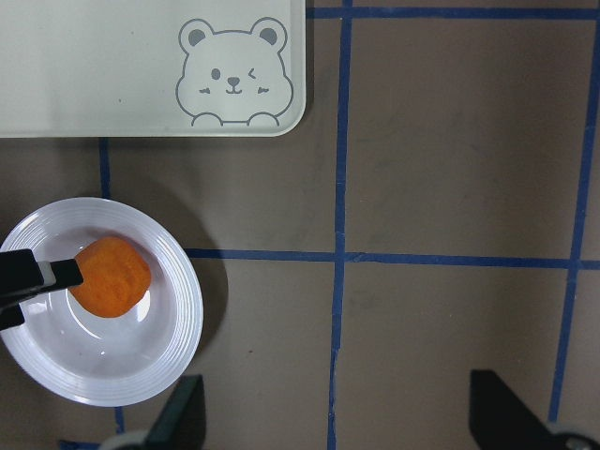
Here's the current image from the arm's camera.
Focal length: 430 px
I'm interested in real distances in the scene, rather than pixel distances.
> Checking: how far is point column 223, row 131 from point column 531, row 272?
34.6 cm.
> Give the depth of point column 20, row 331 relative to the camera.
45.8 cm.
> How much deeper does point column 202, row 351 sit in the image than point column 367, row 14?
7.1 cm.
